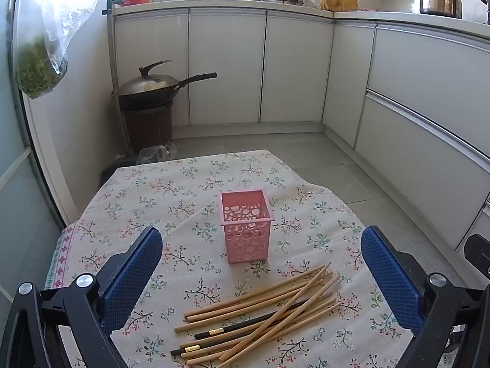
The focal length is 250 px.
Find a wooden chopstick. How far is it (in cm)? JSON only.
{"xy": [306, 320], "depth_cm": 29.2}
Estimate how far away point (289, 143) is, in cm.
141.5
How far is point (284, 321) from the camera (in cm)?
28.4
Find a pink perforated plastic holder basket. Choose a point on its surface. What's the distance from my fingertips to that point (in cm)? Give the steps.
Where the fingertips would meet: pixel (262, 225), depth ≈ 13.1 cm
Pink perforated plastic holder basket: pixel (244, 239), depth ≈ 35.8 cm
Forward = object depth - fingertip depth = 35.8 - 13.1 = 22.7 cm
Right of the fingertips ≈ -2.8 cm
Down from the fingertips ≈ 8.3 cm
Straight-line distance = sqrt(forward^2 + right^2 + down^2) = sqrt(22.7^2 + (-2.8)^2 + 8.3^2) = 24.3 cm
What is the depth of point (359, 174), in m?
1.167
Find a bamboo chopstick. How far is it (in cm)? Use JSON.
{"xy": [275, 286], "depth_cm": 34.4}
